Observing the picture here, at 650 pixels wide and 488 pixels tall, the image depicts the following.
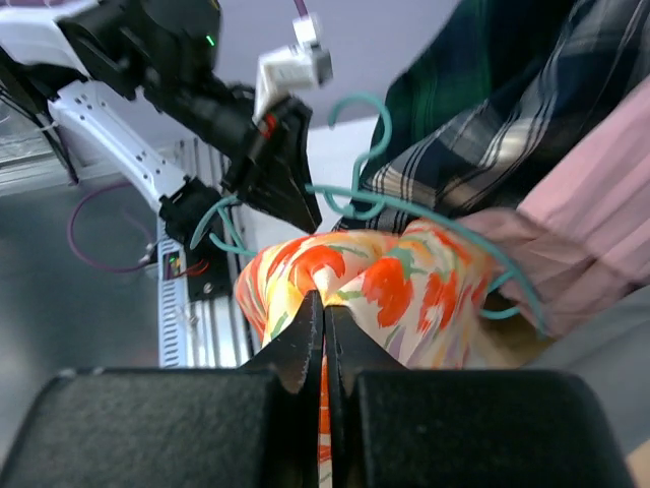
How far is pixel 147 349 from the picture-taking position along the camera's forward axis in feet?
1.937

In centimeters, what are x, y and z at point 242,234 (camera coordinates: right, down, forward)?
(-15.5, -2.5, 71.2)

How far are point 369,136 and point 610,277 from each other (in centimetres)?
66.4

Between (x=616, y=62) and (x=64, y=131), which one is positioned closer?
(x=616, y=62)

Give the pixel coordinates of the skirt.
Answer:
(406, 286)

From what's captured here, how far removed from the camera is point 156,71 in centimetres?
33.1

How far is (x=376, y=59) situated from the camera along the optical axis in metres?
0.820

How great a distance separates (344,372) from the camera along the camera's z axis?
0.247 ft

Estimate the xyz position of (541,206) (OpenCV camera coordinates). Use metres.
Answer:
(0.132, -0.026, 0.246)

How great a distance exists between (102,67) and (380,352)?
0.386m

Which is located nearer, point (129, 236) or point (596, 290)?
point (596, 290)

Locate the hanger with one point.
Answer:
[427, 207]

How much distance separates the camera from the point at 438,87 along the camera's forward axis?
0.338 meters

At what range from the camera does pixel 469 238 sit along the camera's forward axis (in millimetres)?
291

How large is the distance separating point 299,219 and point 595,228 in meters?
0.251

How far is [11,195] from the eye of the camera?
79.0cm

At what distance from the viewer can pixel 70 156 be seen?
2.609ft

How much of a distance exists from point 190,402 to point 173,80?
14.19 inches
